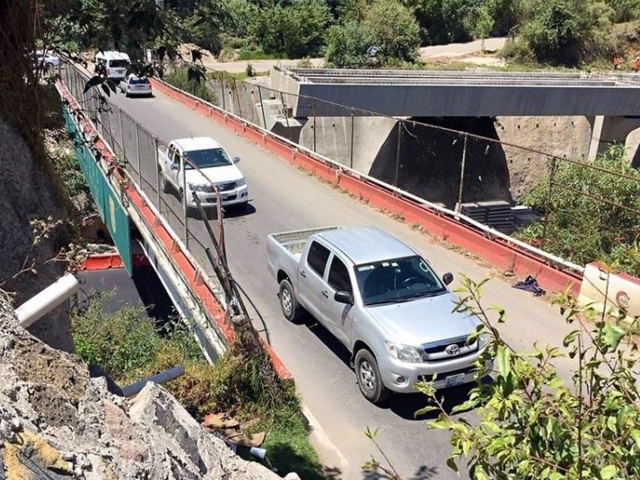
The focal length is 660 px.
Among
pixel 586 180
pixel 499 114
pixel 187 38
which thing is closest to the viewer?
pixel 187 38

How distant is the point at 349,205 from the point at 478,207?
24.9ft

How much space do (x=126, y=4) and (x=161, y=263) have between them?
822 cm

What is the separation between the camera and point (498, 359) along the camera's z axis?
2824 mm

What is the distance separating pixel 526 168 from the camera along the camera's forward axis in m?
36.6

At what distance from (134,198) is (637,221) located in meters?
12.1

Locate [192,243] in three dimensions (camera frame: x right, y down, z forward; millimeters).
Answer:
(-2670, 76, 13699)

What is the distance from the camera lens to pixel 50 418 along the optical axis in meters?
2.98

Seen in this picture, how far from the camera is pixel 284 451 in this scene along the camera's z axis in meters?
7.89

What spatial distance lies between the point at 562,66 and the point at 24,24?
60.4 m

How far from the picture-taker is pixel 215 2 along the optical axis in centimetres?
742

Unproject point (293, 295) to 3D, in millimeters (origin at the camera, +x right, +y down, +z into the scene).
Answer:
(-461, 952, 11198)

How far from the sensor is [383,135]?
111 feet

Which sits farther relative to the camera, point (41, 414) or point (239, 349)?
point (239, 349)

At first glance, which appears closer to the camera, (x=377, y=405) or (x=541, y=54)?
(x=377, y=405)

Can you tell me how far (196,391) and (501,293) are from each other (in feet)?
21.8

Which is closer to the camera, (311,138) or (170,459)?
(170,459)

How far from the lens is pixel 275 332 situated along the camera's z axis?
11.1 meters

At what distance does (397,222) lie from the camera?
683 inches

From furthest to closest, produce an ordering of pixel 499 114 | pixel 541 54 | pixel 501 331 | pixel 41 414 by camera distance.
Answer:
pixel 541 54 → pixel 499 114 → pixel 501 331 → pixel 41 414

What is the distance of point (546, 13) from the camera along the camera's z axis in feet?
194

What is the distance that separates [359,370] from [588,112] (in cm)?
2870

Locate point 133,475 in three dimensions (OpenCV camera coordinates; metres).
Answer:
(-0.86, 1.08, 2.98)
